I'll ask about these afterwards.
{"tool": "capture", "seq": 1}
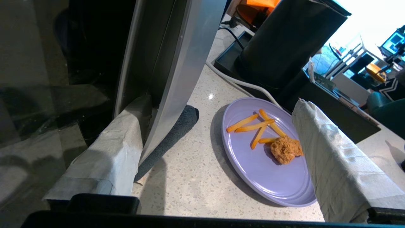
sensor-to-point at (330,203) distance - 8 cm
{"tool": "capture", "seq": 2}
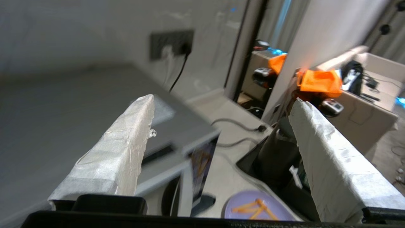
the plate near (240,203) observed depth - 57 cm
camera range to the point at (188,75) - 82 cm
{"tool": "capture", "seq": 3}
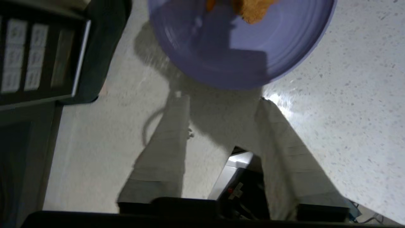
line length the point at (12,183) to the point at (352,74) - 50 cm
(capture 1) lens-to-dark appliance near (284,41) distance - 36 cm
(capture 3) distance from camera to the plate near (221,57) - 25 cm
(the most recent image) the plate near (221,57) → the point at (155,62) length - 9 cm
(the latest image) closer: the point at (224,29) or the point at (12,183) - the point at (224,29)
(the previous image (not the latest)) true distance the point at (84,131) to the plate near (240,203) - 44 cm
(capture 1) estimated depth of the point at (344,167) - 8 cm
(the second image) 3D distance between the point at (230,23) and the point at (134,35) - 45 cm
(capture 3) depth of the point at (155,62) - 28 cm
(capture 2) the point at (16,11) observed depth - 39 cm
